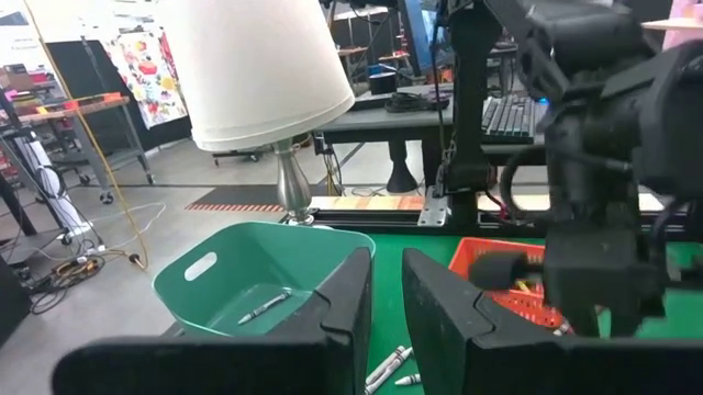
(1) How much distance separates the camera from the point at (100, 284)? Report lengths in centimetres. Return JSON.
Solution: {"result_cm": 236}
(2) In this picture, how far from the camera is the point at (14, 247)? Report lengths in centimetres. Return JSON.
Solution: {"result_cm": 276}
(3) Could you estimate how far the point at (101, 249) is from the camera? Report lengths in centimetres. Return JSON.
Solution: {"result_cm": 277}
(4) Of the two, the point at (626, 227) and the point at (215, 260), which is closest to the camera? Return JSON.
Solution: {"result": "point at (626, 227)"}
(5) Guess how far the point at (402, 314) is from the lens. Report lengths in centimetres. Return JSON.
Solution: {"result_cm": 51}
(6) What's the distance between the point at (215, 260) and the point at (14, 247)? Report lengths in centimetres. Return JSON.
Solution: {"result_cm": 329}
(7) please estimate depth for the point at (74, 312)
Report lengths in centimetres. Return JSON.
Solution: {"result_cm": 212}
